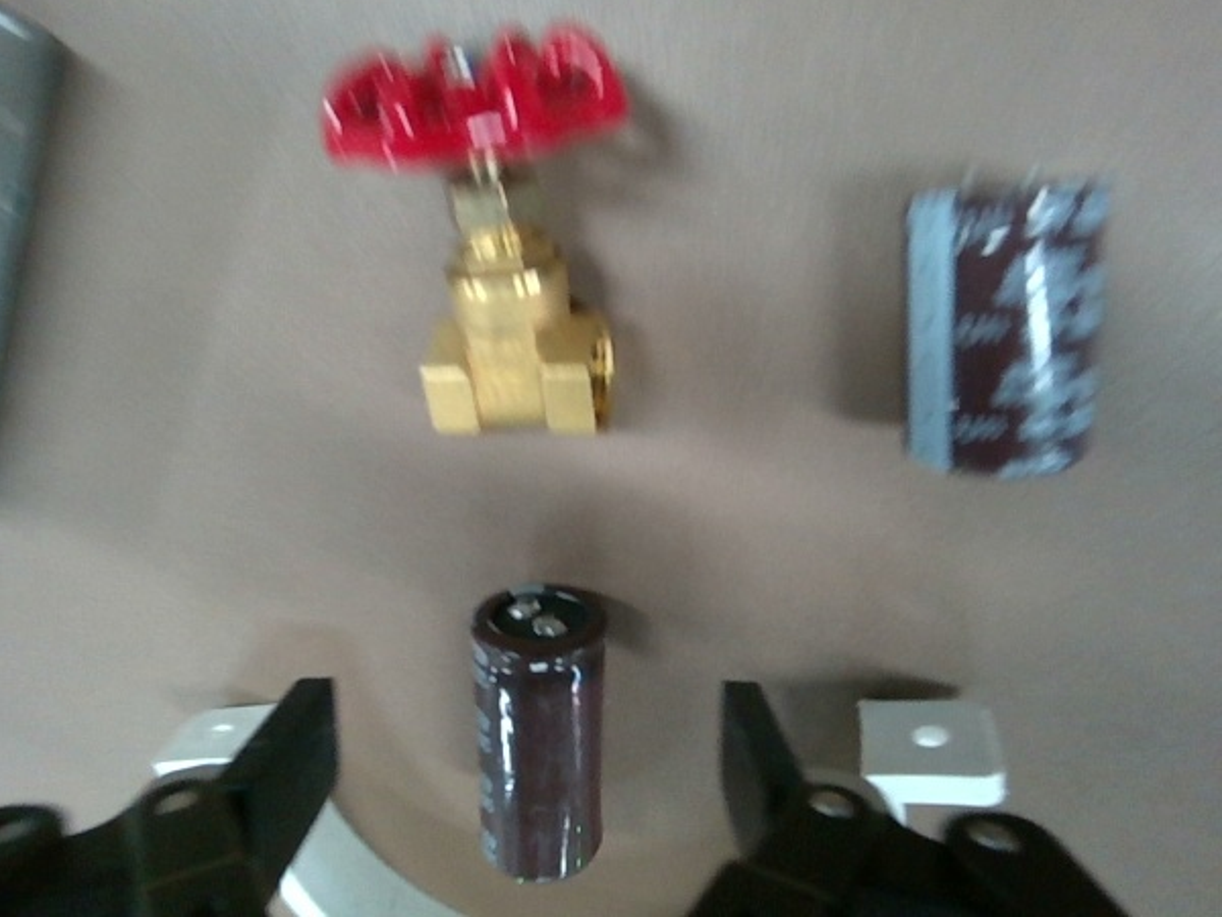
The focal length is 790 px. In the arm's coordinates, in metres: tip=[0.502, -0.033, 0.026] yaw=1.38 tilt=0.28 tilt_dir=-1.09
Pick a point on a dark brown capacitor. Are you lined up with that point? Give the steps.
Dark brown capacitor: pixel (536, 632)
Going straight down, the gripper lands at: (532, 723)
Error right in the image ≈ 0.000 m
Error up in the image ≈ 0.017 m
Image right, in the arm's axes = (cos(yaw), sin(yaw)) = (cos(1.38), sin(1.38)) = (0.190, 0.982)
Image up, in the arm's axes = (-sin(yaw), cos(yaw)) = (-0.982, 0.190)
Move = error right * image right + error up * image up = 0.000 * (0.190, 0.982) + 0.017 * (-0.982, 0.190) = (-0.017, 0.003) m
New position = tip + move = (0.502, -0.033) + (-0.017, 0.003) = (0.485, -0.030) m
Length of the move = sqrt((-0.017)^2 + 0.003^2) = 0.017 m
Lined up (within 0.02 m)? 0.017 < 0.02, so yes
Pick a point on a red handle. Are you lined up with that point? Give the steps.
Red handle: pixel (526, 100)
Going straight down, the gripper lands at: (532, 723)
Error right in the image ≈ 0.009 m
Error up in the image ≈ 0.120 m
Image right, in the arm's axes = (cos(yaw), sin(yaw)) = (cos(1.38), sin(1.38)) = (0.190, 0.982)
Image up, in the arm's axes = (-sin(yaw), cos(yaw)) = (-0.982, 0.190)
Move = error right * image right + error up * image up = 0.009 * (0.190, 0.982) + 0.120 * (-0.982, 0.190) = (-0.116, 0.032) m
New position = tip + move = (0.502, -0.033) + (-0.116, 0.032) = (0.386, -0.001) m
Length of the move = sqrt((-0.116)^2 + 0.032^2) = 0.120 m
Lined up (within 0.02 m)? 0.120 >= 0.02, so no
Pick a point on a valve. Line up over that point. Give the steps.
Valve: pixel (522, 357)
Going straight down, the gripper lands at: (532, 723)
Error right in the image ≈ 0.001 m
Error up in the image ≈ 0.078 m
Image right, in the arm's axes = (cos(yaw), sin(yaw)) = (cos(1.38), sin(1.38)) = (0.190, 0.982)
Image up, in the arm's axes = (-sin(yaw), cos(yaw)) = (-0.982, 0.190)
Move = error right * image right + error up * image up = 0.001 * (0.190, 0.982) + 0.078 * (-0.982, 0.190) = (-0.076, 0.016) m
New position = tip + move = (0.502, -0.033) + (-0.076, 0.016) = (0.426, -0.017) m
Length of the move = sqrt((-0.076)^2 + 0.016^2) = 0.078 m
Lined up already (within 0.02 m)? 0.078 >= 0.02, so no
